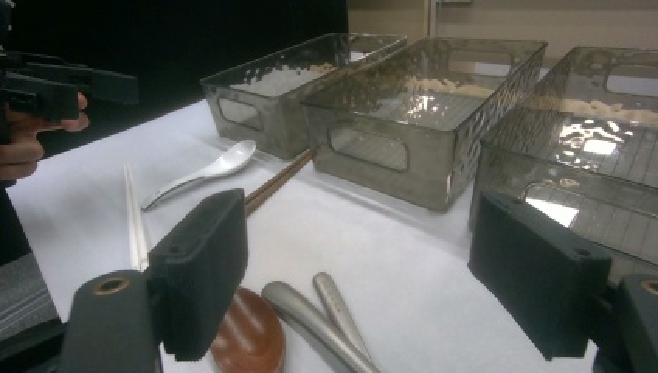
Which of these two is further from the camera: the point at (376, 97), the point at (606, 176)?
point at (376, 97)
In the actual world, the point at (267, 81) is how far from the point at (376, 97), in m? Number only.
0.185
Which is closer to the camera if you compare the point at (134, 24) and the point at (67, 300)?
point at (67, 300)
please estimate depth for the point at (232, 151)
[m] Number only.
0.388
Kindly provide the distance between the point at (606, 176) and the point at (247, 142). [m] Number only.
0.324
